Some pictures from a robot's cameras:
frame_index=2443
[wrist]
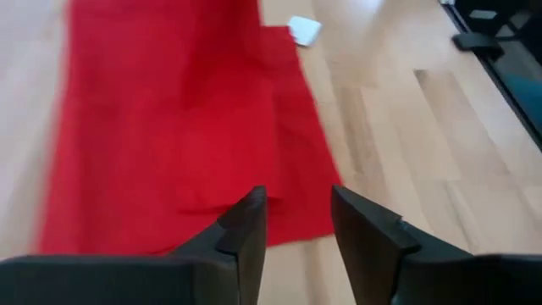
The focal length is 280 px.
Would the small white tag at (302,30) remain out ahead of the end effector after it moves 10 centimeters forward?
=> yes
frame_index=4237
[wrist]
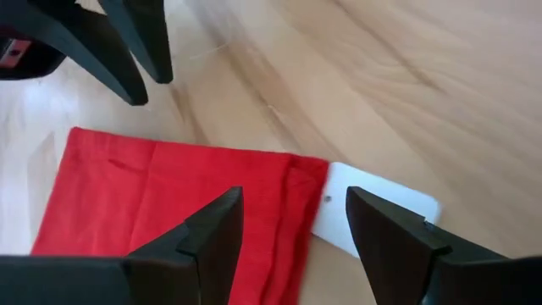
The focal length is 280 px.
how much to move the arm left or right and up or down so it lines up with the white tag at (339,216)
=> right by 2.0 centimeters, down by 1.3 centimeters
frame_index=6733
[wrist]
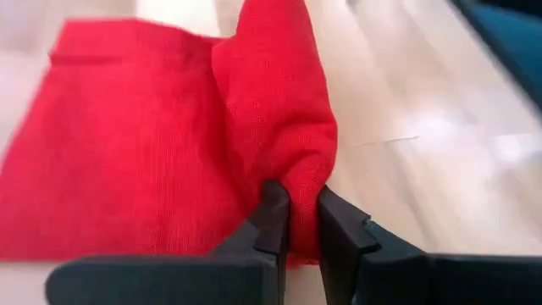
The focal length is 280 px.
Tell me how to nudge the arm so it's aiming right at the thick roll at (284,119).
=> left by 0.6 centimeters, up by 3.4 centimeters
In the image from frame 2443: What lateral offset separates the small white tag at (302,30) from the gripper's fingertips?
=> right by 2.2 centimeters
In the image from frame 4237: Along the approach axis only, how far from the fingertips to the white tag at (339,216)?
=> 1.0 centimeters
